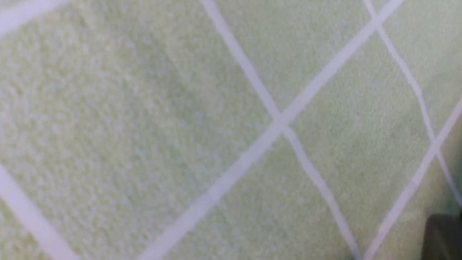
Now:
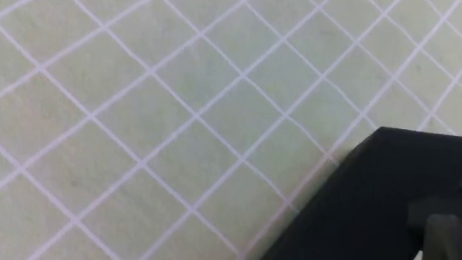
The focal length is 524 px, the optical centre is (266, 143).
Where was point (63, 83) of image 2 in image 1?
out of view
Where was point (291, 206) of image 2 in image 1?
[439, 158]
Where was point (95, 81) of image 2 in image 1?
out of view
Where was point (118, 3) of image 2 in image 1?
out of view
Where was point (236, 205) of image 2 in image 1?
[359, 135]
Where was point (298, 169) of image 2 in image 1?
[452, 82]
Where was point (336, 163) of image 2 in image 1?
out of view
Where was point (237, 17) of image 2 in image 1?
out of view
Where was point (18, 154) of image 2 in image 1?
out of view
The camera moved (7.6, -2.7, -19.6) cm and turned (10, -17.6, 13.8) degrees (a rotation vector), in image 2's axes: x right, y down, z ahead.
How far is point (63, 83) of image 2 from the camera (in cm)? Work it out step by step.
Same point in image 1: out of view, so can't triangulate
Depth by eye ≈ 29.7 cm
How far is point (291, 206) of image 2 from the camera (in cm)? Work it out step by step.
Same point in image 1: (439, 158)
Lens distortion: small
Without the rotation = (439, 158) rotated by (-10, 17.6, -13.8) degrees = (658, 189)
Disparity in x = 658 - 291 = 367 px
Pixels from centre = 658 - 266 = 392 px
Depth = (focal length · move right - pixels from centre · move ahead) / disparity = (524 · 7.6 - 392 · (-19.6)) / 367 = (3982.4 - (-7683.2)) / 367 = 11665.6 / 367 = 31.8 cm
